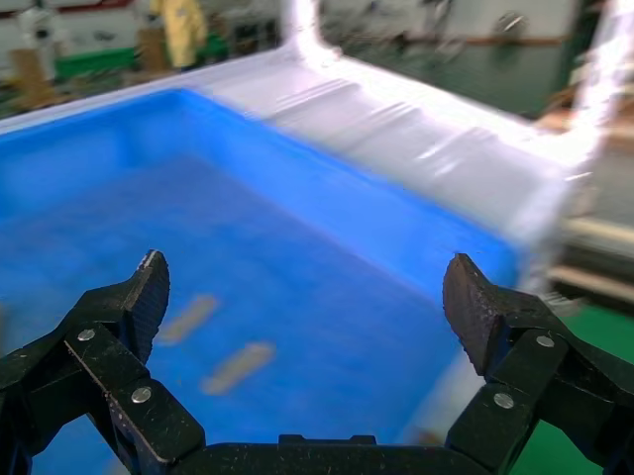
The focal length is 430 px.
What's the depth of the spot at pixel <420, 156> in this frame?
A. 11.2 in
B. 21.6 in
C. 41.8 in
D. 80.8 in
B.

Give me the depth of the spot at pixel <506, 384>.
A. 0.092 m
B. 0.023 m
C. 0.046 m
A.

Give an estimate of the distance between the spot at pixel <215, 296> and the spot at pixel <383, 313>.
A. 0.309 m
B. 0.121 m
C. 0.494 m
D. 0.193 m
B.

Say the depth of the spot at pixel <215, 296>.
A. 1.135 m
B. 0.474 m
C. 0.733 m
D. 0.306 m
D.

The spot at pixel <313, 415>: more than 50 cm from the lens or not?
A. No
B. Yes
A.

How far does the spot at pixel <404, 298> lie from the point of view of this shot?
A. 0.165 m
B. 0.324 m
B.

